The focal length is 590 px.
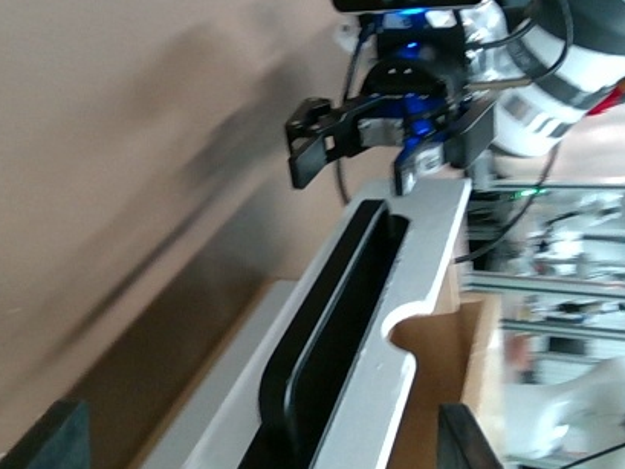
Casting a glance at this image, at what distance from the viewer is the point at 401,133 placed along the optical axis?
39.8cm

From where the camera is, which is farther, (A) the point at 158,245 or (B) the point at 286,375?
(A) the point at 158,245

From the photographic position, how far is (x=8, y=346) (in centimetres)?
30.4

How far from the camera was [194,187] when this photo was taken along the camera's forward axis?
453 mm

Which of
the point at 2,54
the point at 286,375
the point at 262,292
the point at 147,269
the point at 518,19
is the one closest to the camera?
the point at 286,375

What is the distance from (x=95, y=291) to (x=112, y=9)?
173 millimetres

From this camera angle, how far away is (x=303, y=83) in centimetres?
62.8

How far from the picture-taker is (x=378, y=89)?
1.296ft

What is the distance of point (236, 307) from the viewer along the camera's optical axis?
528mm

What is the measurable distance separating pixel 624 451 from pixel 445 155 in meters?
0.688

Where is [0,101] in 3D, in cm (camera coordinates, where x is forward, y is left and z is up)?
(28.5, 15.5, 6.6)

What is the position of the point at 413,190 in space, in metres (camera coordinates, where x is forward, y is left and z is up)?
(0.391, -0.066, 0.030)

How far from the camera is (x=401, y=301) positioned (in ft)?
0.967

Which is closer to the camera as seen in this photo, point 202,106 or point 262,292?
point 202,106

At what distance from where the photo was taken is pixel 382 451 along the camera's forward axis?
0.754 ft

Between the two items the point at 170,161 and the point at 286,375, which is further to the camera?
the point at 170,161

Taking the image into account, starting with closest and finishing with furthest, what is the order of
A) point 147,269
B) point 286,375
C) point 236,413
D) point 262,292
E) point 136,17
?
point 286,375 → point 236,413 → point 136,17 → point 147,269 → point 262,292

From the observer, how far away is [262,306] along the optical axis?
1.764 feet

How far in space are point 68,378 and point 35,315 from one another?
1.87 inches

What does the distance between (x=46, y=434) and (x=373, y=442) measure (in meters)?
0.134

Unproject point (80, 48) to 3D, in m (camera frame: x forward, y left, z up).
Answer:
(0.331, 0.134, 0.107)

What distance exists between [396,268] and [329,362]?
7.8 centimetres

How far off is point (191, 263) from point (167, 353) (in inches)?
2.71
